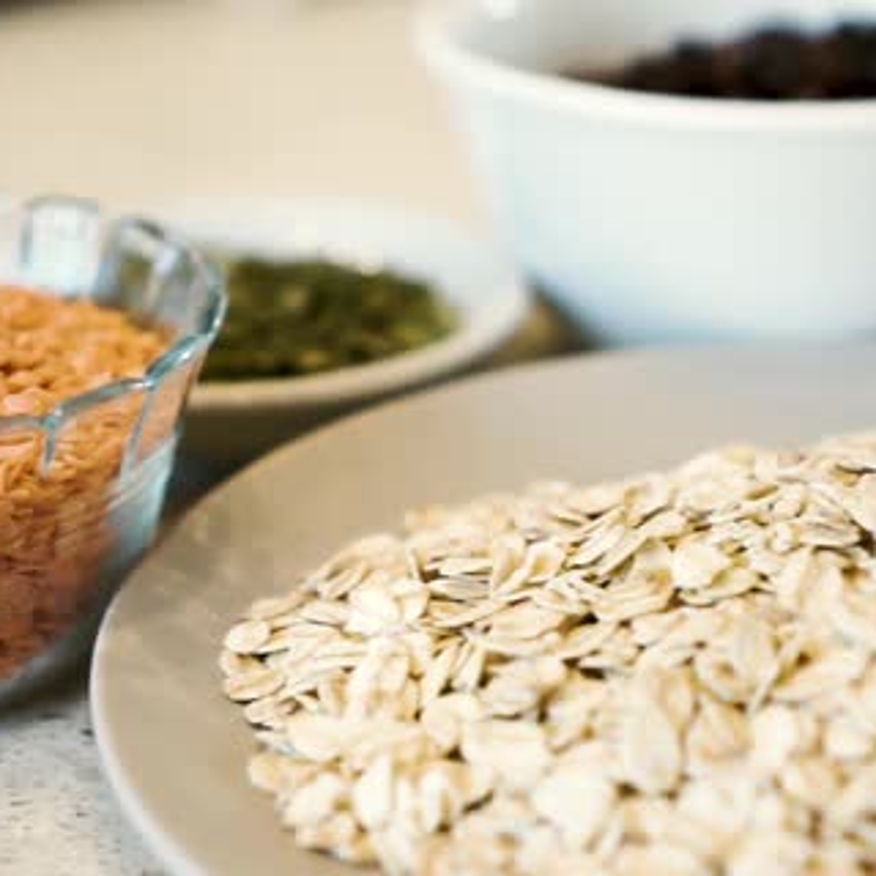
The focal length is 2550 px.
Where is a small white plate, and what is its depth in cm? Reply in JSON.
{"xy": [349, 245], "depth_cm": 76.5}
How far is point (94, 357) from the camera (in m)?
0.593
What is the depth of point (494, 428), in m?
0.652
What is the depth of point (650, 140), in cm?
65.4
